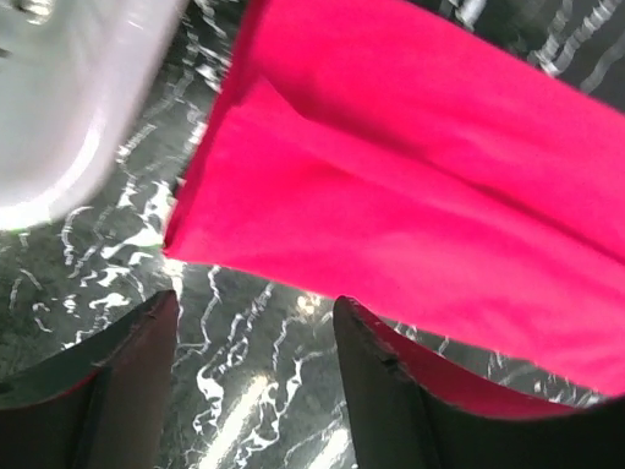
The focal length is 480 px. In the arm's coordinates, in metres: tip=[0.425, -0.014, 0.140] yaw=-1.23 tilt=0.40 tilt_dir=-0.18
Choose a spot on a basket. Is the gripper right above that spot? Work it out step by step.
Basket: at (9, 78)
Going straight down, the gripper lands at: (214, 173)
Gap right in the picture ≈ -0.081 m
Gap up in the picture ≈ 0.053 m
Picture right, in the arm's axes = (cos(yaw), sin(yaw)) = (cos(-1.23), sin(-1.23)) = (0.334, -0.942)
Picture up, in the arm's axes = (-sin(yaw), cos(yaw)) = (0.942, 0.334)
Move = gap right × picture right + gap up × picture up = -0.081 × (0.334, -0.942) + 0.053 × (0.942, 0.334) = (0.023, 0.094) m
Target = tip + move = (0.425, -0.014) + (0.023, 0.094) = (0.448, 0.080) m
Distance to move = √(0.023² + 0.094²) = 0.097 m
Lined up (within 0.02 m)? 0.097 ≥ 0.02, so no
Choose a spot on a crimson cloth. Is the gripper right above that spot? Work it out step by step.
Crimson cloth: at (387, 163)
Going straight down, the gripper lands at: (214, 173)
Gap right in the picture ≈ 0.092 m
Gap up in the picture ≈ 0.001 m
Picture right, in the arm's axes = (cos(yaw), sin(yaw)) = (cos(-1.23), sin(-1.23)) = (0.334, -0.942)
Picture up, in the arm's axes = (-sin(yaw), cos(yaw)) = (0.942, 0.334)
Move = gap right × picture right + gap up × picture up = 0.092 × (0.334, -0.942) + 0.001 × (0.942, 0.334) = (0.032, -0.086) m
Target = tip + move = (0.425, -0.014) + (0.032, -0.086) = (0.457, -0.100) m
Distance to move = √(0.032² + (-0.086)²) = 0.092 m
Lined up (within 0.02 m)? 0.092 ≥ 0.02, so no
